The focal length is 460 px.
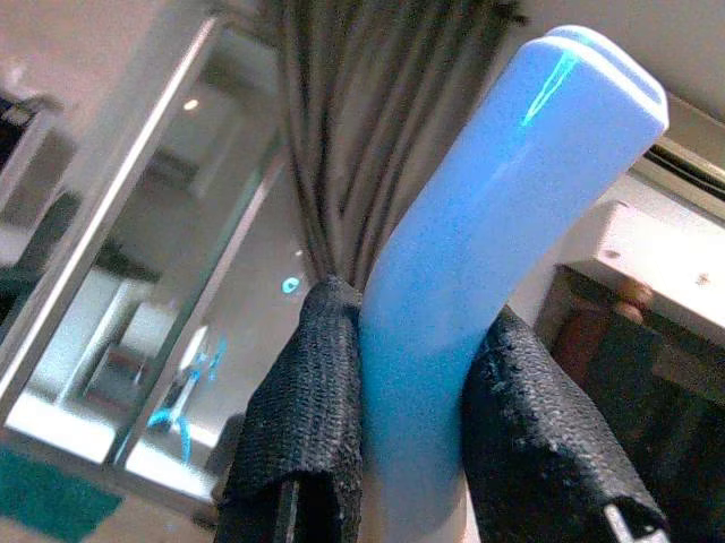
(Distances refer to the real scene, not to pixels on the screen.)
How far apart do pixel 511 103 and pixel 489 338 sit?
3.6 centimetres

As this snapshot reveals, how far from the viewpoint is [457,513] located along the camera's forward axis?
82 mm

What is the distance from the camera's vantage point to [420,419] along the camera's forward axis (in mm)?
74

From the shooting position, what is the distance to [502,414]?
6.0 centimetres

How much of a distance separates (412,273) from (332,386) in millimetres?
21

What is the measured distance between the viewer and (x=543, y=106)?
0.07m

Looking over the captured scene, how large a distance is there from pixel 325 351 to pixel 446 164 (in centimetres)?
3.5

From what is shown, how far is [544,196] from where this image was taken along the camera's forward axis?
0.07 metres

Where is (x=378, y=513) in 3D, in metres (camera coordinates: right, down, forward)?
(0.003, 0.042, 0.079)

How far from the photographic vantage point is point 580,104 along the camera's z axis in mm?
65

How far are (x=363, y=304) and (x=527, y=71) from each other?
0.04m

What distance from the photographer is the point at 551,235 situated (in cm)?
7.2

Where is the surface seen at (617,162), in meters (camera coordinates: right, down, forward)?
(0.039, -0.016, 0.071)

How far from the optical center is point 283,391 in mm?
61

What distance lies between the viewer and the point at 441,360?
0.235ft

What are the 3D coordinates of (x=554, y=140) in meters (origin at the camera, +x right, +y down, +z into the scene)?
(0.028, -0.018, 0.066)
